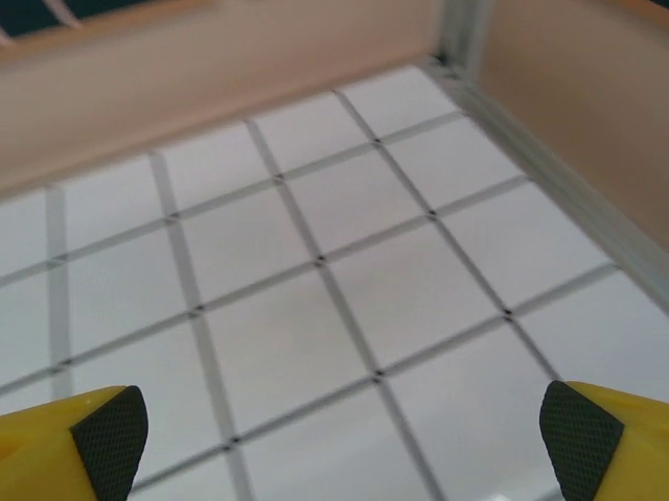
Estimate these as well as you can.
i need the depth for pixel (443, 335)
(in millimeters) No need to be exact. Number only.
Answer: 282
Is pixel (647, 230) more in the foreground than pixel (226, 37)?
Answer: yes
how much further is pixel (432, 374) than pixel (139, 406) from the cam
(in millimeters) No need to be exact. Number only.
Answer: 176
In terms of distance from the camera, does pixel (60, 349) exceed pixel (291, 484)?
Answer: yes
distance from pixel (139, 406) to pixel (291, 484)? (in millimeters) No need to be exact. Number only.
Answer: 178
